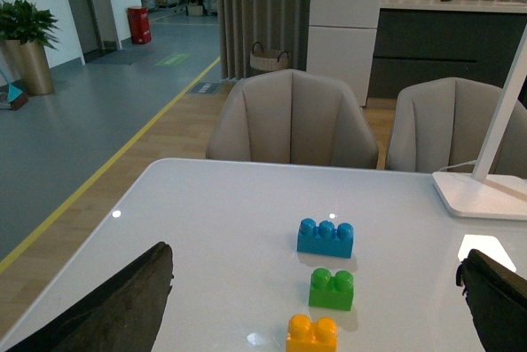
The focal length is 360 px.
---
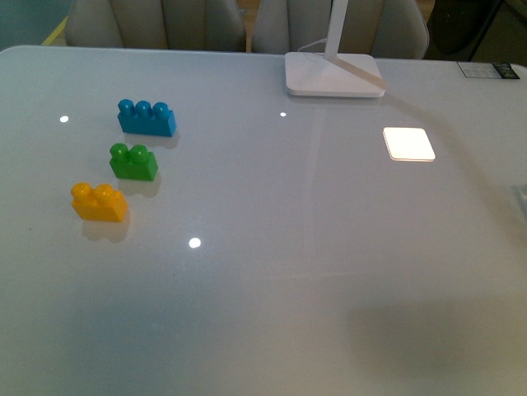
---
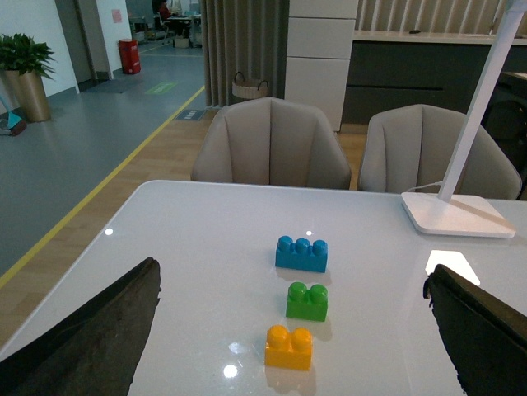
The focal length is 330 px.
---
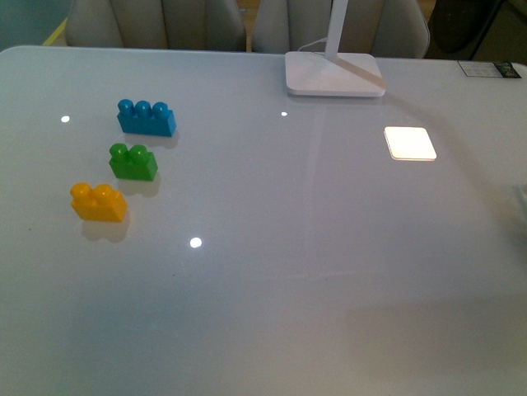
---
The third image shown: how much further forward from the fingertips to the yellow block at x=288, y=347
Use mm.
200 millimeters
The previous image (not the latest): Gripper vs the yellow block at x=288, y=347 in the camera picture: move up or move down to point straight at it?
down
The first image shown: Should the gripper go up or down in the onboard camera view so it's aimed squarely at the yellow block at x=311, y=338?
down
